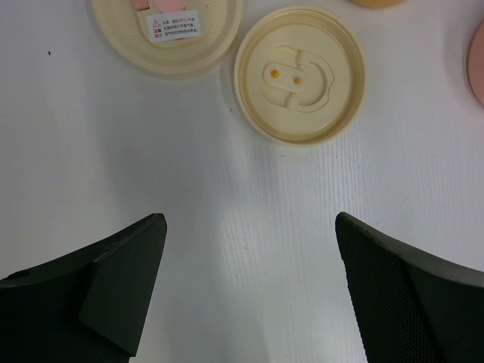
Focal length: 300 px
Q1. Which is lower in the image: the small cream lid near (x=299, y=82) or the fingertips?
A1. The fingertips

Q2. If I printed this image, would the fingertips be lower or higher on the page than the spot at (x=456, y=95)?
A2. Lower

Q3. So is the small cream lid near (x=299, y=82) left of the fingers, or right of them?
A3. Right

